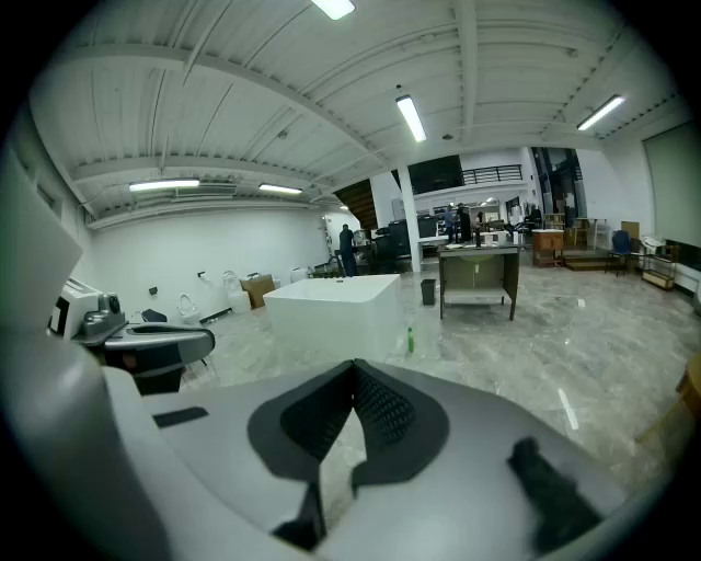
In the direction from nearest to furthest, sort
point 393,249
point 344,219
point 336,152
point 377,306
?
point 377,306 → point 336,152 → point 393,249 → point 344,219

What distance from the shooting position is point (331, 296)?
7.030 ft

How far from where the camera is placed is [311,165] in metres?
3.414

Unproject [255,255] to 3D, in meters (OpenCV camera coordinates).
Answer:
(-2.802, -0.702, 4.321)

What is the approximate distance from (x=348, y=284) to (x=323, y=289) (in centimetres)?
43.3

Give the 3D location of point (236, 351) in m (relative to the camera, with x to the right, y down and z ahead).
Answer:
(-1.547, 0.935, 1.817)

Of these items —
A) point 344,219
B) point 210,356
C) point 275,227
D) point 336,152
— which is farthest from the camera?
point 344,219

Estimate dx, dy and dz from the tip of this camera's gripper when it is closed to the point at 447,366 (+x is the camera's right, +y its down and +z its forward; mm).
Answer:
(720, 603, 971)

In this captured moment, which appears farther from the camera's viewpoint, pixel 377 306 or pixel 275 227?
pixel 275 227

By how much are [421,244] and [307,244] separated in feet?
12.956

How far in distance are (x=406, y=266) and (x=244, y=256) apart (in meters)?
4.444

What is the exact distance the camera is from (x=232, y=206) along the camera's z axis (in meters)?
3.585

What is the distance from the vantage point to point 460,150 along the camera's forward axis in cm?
275.5

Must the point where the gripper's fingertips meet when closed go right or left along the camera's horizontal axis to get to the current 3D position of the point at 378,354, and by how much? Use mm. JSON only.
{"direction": "right", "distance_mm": 207}

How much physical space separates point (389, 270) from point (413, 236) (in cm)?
108.8

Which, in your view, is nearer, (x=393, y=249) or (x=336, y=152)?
(x=336, y=152)

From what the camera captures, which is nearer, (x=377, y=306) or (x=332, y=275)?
(x=377, y=306)

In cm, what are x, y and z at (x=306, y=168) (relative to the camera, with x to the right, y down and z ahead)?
(-113.5, -269.0, 344.9)

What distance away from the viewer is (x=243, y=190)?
3.600 meters

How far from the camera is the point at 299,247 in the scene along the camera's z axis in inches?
221.11

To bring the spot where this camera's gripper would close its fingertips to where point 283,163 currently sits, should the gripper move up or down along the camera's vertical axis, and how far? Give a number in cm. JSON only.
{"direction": "up", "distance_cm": 256.9}

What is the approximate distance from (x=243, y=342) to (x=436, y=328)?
2512mm

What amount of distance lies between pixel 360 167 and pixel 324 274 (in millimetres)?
3457

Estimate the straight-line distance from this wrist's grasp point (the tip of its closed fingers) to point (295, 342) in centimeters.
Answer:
194.8

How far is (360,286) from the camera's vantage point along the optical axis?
1.897m

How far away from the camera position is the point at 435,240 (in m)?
3.453

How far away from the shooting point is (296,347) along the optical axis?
175.8 centimetres
